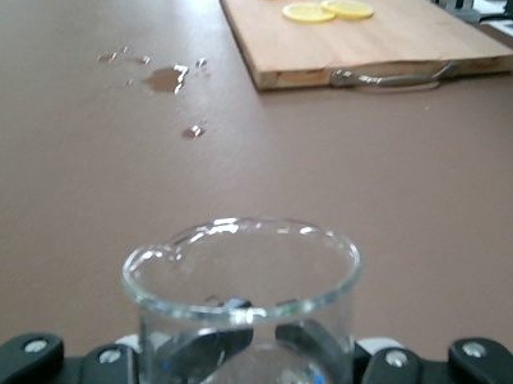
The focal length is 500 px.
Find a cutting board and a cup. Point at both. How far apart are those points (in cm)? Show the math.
Cutting board: pixel (410, 36), depth ≈ 47.8 cm
Cup: pixel (220, 354), depth ≈ 10.2 cm
Offset across the image ≈ 18.6 cm
Depth offset = 47.8 − 10.2 = 37.6 cm
Total distance = √(offset across the image² + depth offset²) = √(18.6² + 37.6²) = 41.9 cm
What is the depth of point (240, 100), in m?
0.39
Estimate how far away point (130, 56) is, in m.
0.46
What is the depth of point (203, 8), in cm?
60.5
